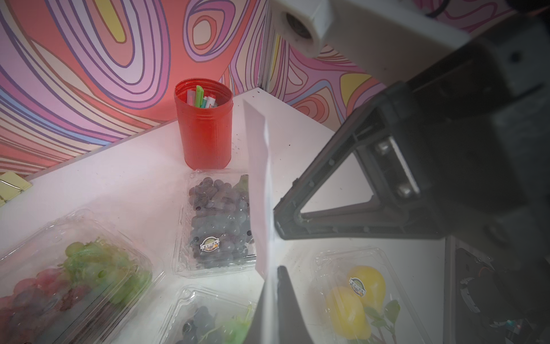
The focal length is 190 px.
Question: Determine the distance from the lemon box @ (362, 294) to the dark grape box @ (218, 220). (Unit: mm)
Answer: 232 mm

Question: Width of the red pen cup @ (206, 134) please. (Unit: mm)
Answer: 101 mm

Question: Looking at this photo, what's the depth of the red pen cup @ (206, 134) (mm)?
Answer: 373 mm

